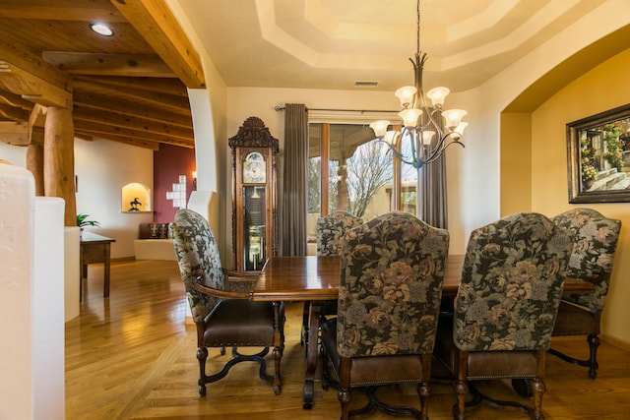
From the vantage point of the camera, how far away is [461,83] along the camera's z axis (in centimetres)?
357

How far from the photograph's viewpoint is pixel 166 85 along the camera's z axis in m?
3.69

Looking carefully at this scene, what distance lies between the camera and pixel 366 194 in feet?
12.9

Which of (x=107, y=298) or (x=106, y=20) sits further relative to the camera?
(x=107, y=298)

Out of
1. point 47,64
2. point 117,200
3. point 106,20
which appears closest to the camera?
point 106,20

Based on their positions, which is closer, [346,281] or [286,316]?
[346,281]

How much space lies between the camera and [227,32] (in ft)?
8.36

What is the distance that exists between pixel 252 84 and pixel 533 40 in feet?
9.62

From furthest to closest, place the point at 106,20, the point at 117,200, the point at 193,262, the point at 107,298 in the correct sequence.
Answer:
1. the point at 117,200
2. the point at 107,298
3. the point at 106,20
4. the point at 193,262

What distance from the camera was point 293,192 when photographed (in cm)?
353

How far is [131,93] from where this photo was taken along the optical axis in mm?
3953

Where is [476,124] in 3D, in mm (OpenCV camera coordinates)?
(2056, -1088, 3699)

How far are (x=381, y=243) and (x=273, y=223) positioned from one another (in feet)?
7.13

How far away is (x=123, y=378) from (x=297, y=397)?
1213 millimetres

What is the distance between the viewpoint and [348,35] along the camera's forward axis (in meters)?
2.89

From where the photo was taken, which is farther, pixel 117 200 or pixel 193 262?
pixel 117 200

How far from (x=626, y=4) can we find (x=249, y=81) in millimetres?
3335

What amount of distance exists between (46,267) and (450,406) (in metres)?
2.06

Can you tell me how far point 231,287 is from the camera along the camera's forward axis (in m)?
2.57

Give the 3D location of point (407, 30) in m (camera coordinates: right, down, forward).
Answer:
(0.92, -1.79, 2.90)

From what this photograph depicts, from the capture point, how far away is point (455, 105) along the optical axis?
3.85m

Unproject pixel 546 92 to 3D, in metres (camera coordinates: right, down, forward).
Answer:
(2.43, -1.23, 3.05)

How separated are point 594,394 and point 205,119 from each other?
3747mm
